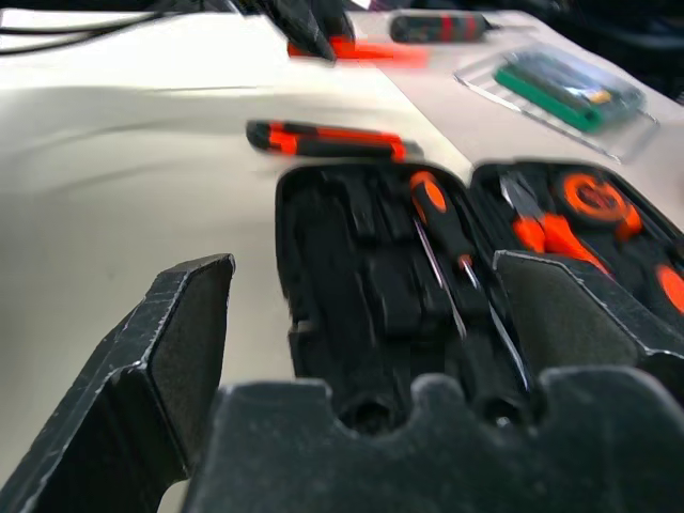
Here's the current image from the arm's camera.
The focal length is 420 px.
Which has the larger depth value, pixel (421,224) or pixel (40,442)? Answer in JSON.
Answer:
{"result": "pixel (421,224)"}
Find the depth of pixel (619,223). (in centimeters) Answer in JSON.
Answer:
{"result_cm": 29.2}
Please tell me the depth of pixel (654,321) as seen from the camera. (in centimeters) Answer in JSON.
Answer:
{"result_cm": 6.1}
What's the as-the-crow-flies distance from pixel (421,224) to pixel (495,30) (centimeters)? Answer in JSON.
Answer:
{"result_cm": 55.8}
